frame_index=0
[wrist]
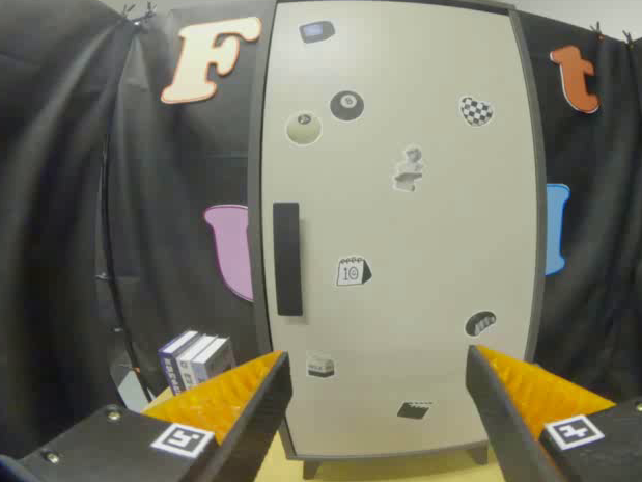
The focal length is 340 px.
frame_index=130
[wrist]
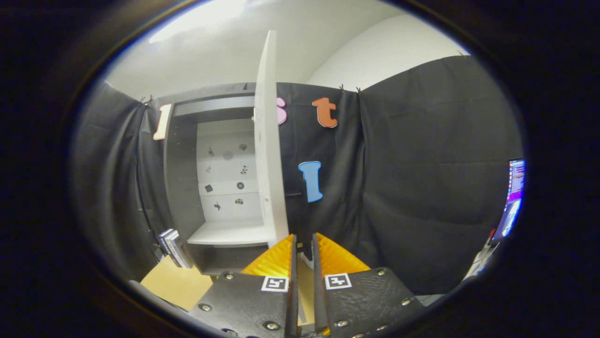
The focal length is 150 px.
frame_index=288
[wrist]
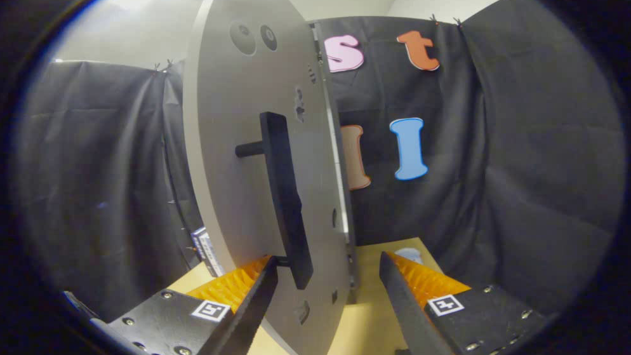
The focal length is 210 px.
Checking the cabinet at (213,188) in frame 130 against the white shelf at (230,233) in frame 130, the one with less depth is the white shelf.
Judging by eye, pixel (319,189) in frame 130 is 43.5 in from the camera.
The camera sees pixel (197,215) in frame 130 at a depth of 24.1 in.
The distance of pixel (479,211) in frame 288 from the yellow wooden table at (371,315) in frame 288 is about 36.3 in.
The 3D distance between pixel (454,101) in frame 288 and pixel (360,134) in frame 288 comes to 21.2 in.
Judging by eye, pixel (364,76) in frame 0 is 15.4 in from the camera.
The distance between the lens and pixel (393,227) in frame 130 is 35.9 in.
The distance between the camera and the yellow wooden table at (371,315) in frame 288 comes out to 19.0 in.
